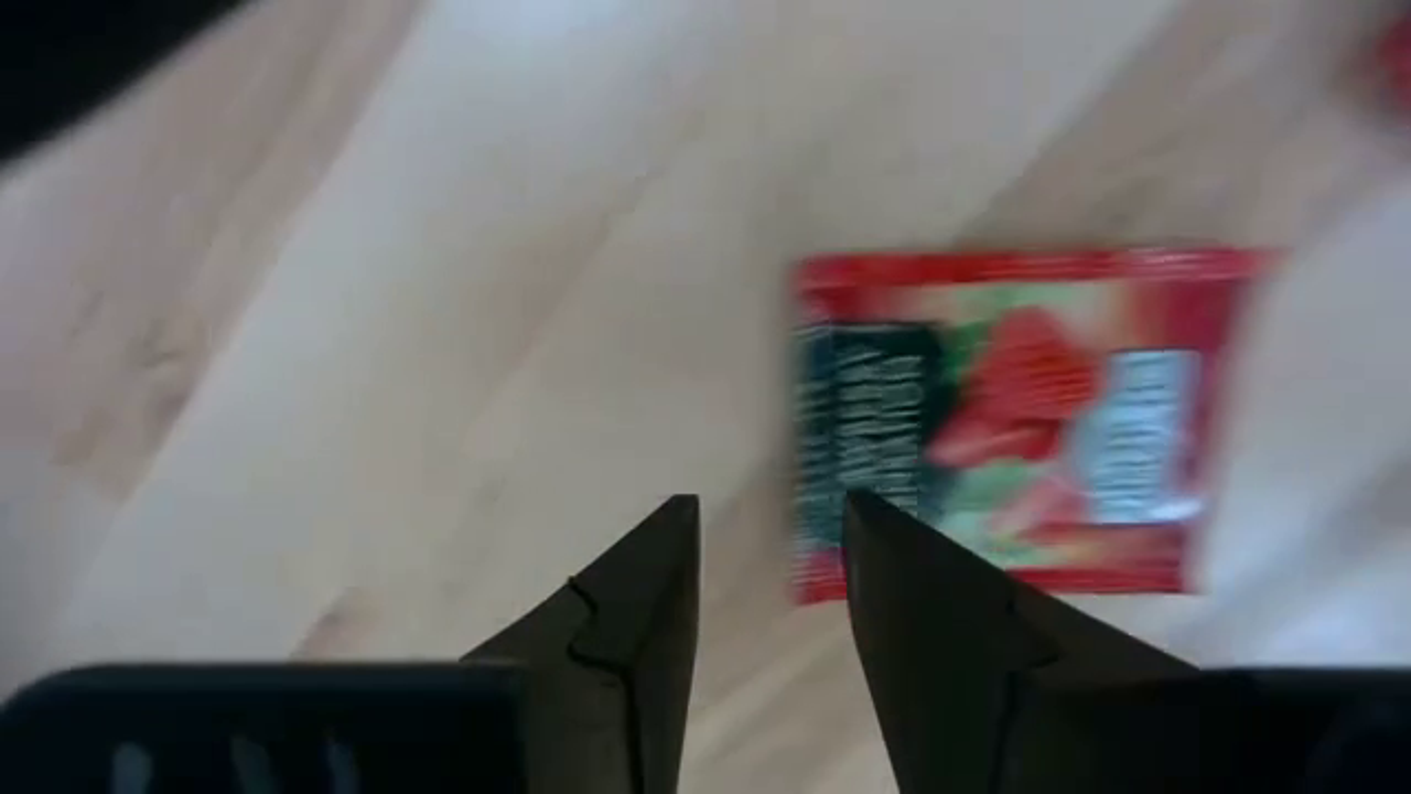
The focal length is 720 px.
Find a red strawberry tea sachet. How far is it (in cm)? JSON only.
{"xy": [1010, 373], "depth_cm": 12.8}
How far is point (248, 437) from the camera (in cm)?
13.9
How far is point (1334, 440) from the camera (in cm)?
13.2
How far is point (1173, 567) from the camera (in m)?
0.142
